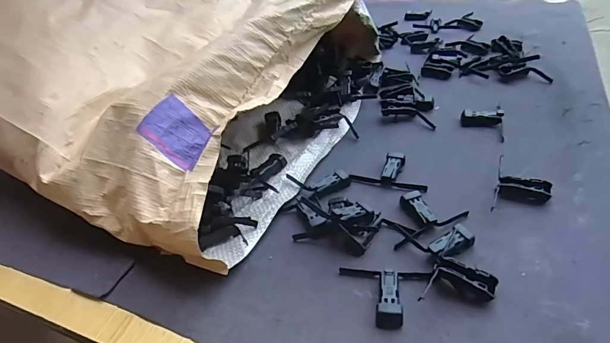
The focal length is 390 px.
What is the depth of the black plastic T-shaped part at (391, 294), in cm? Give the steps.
Edge pixels: (338, 270), (432, 274)
Actual size ≈ 7.7 cm
Apparent size = √((432 - 338)² + (274 - 270)²) = 94 px
Depth = focal length × actual size / apparent size = 390 × 7.7 / 94 = 31.9 cm
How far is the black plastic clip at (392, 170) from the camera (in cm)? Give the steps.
Edge pixels: (348, 175), (427, 188)
Actual size ≈ 9.1 cm
Apparent size = √((427 - 348)² + (188 - 175)²) = 80 px
Depth = focal length × actual size / apparent size = 390 × 9.1 / 80 = 44.4 cm
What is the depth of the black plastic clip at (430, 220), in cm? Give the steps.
Edge pixels: (393, 248), (468, 213)
Actual size ≈ 8.1 cm
Apparent size = √((468 - 393)² + (248 - 213)²) = 83 px
Depth = focal length × actual size / apparent size = 390 × 8.1 / 83 = 38.1 cm
